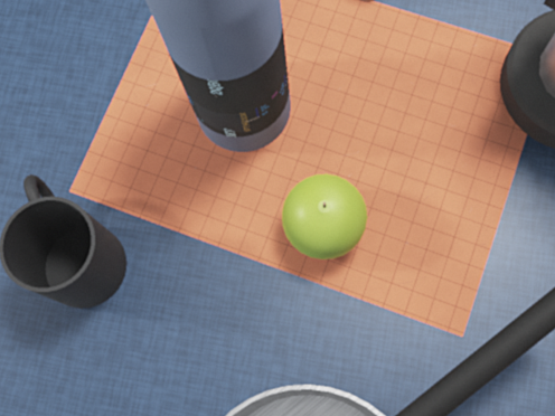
what is distance of the mug at 60,249 to the camera
Answer:
~66.6 centimetres.
For the point at 241,69 and the point at 517,209, whose distance to the camera is larger?
Answer:
The point at 517,209.
How far is the mug at 60,249 from the point at 47,276?
Answer:
~2.6 centimetres.
distance from camera to the point at 281,47?
Answer:
~55.4 centimetres.
How far back from the lens is the point at 47,276?
Answer:
~66.0 centimetres.
How far is the point at 24,254 from me, looking through this camera?
Answer:
~61.5 centimetres.
